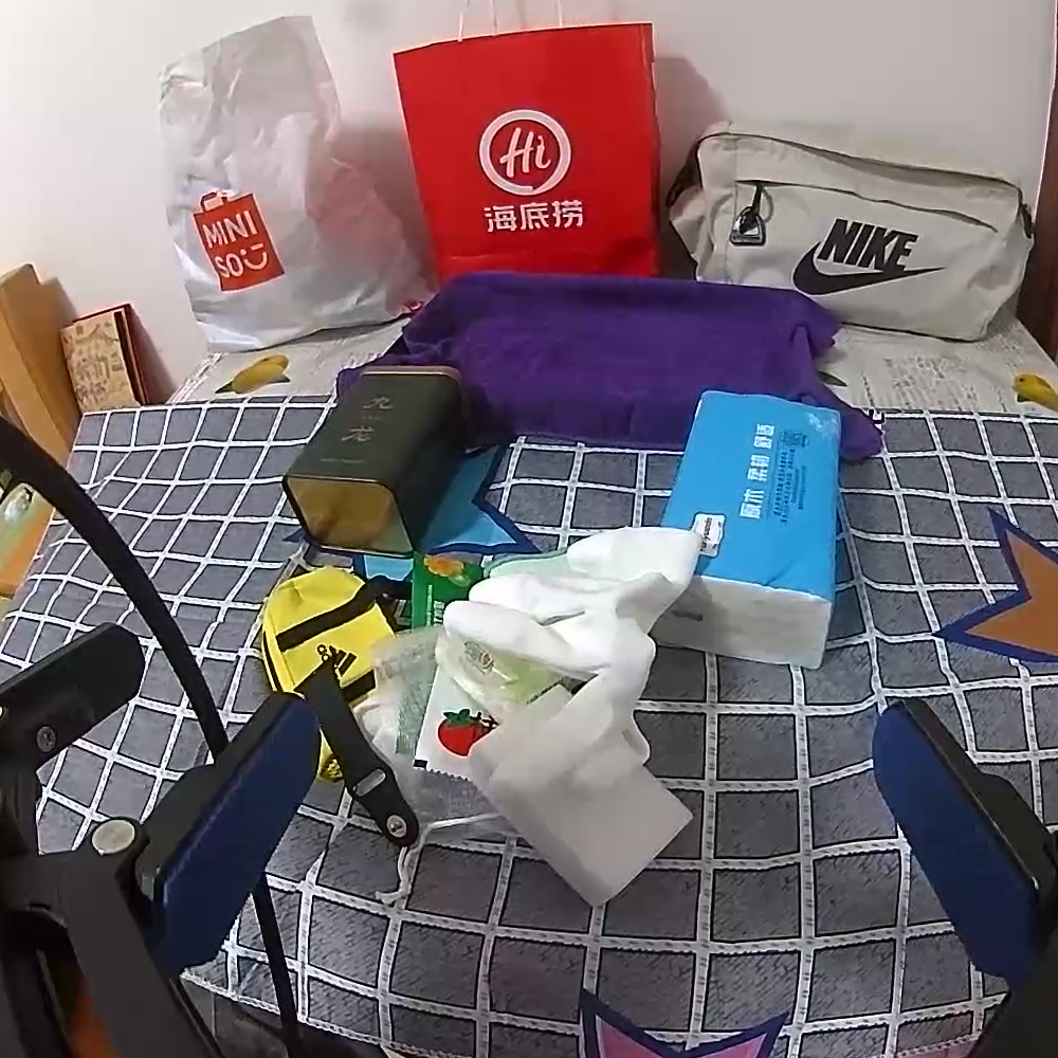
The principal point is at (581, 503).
Input: Determine the vector, in millimetres, from the camera's origin to the blue tissue pack, with components along x right, y down, z forward.
Output: 82, -20, 330
